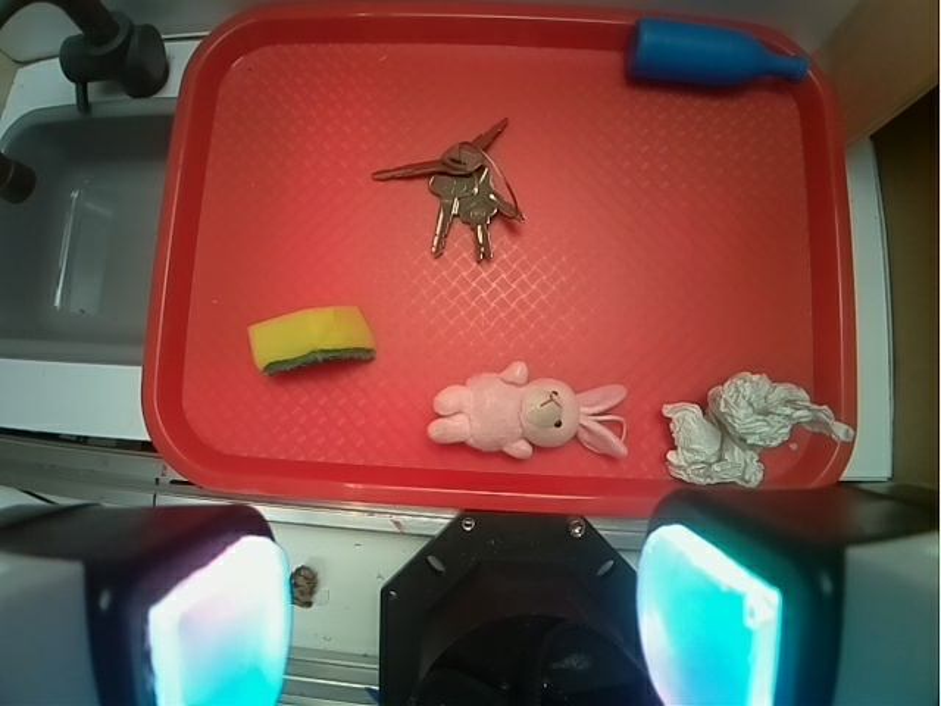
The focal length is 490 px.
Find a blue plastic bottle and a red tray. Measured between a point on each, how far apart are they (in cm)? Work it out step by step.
Blue plastic bottle: pixel (706, 52), depth ~ 27.0 cm
Red tray: pixel (208, 178), depth ~ 30.5 cm
Offset across the image ~ 31.5 cm
Depth offset = 30.5 - 27.0 = 3.5 cm
Distance = sqrt(offset across the image**2 + depth offset**2) = sqrt(31.5**2 + 3.5**2) = 31.7 cm
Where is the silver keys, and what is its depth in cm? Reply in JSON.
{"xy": [466, 193], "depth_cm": 28.6}
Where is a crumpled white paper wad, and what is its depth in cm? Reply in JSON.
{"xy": [741, 425], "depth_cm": 25.5}
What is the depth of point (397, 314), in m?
0.289
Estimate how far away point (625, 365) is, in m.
0.278
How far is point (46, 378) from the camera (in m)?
0.306
